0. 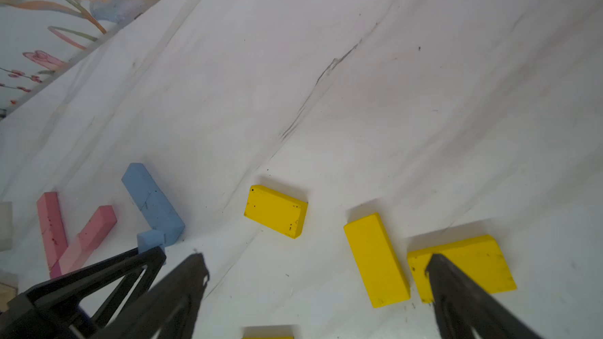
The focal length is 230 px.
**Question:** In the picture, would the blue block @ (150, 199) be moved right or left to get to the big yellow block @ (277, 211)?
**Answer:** right

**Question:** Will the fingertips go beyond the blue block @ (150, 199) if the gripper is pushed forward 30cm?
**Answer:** yes

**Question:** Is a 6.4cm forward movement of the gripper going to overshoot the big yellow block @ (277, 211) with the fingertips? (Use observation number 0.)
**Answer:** no

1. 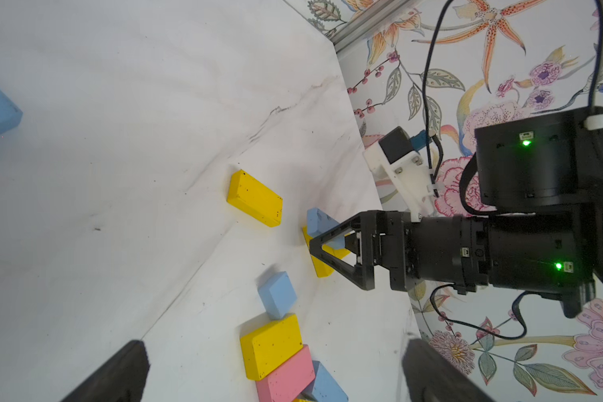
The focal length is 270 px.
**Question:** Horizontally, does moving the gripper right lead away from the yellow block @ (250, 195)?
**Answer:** yes

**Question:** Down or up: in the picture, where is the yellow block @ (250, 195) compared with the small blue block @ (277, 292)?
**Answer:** up

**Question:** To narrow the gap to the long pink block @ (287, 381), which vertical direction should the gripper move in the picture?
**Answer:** down

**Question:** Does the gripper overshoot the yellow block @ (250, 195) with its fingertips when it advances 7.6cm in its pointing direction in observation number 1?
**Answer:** no

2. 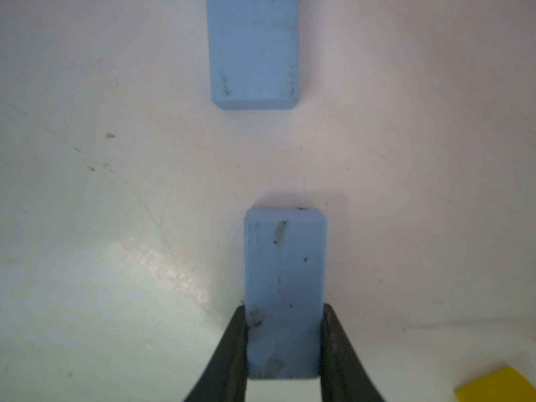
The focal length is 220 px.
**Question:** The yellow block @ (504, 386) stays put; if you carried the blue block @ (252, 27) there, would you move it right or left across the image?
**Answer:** right

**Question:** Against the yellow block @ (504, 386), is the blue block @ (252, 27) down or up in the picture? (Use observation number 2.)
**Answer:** up

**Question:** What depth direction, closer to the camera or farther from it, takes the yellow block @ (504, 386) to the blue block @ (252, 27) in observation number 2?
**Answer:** closer

